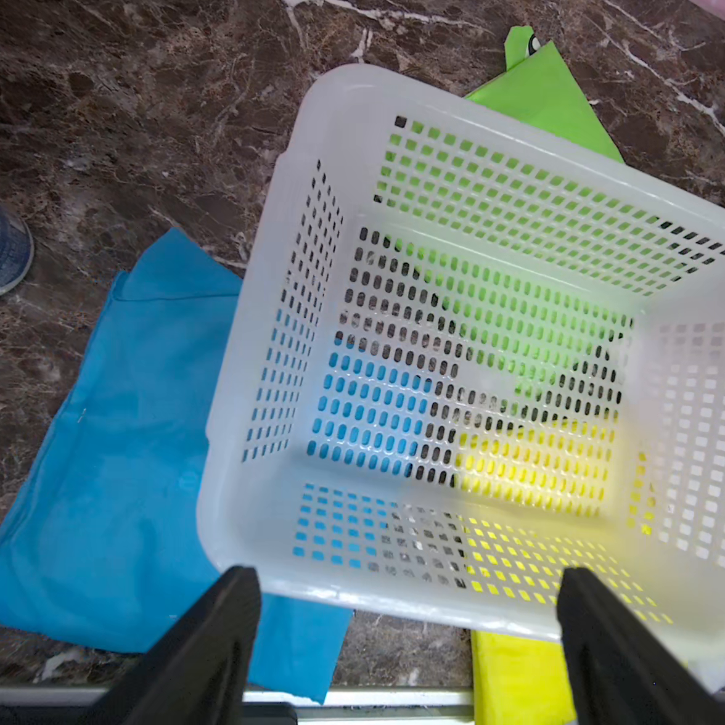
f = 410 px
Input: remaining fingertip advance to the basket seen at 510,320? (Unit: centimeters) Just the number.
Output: 26
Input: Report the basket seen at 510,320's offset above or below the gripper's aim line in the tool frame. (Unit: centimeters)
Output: 5 down
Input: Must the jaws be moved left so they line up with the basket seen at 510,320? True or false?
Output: False
